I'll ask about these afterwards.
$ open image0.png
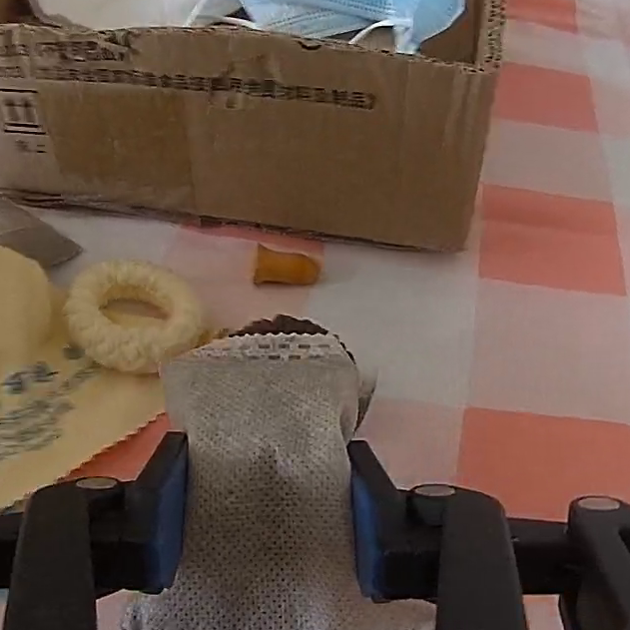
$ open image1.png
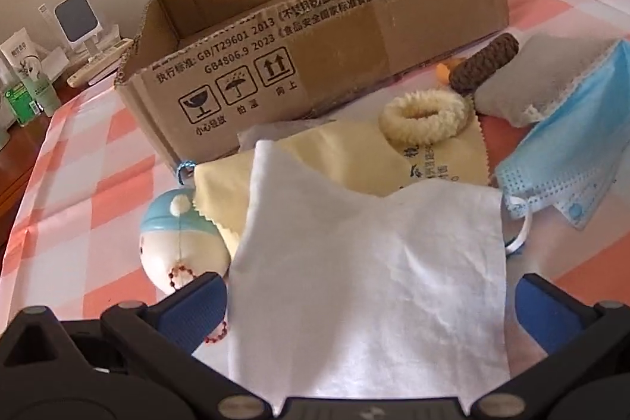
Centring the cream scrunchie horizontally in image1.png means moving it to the left.
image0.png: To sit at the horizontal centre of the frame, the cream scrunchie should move right.
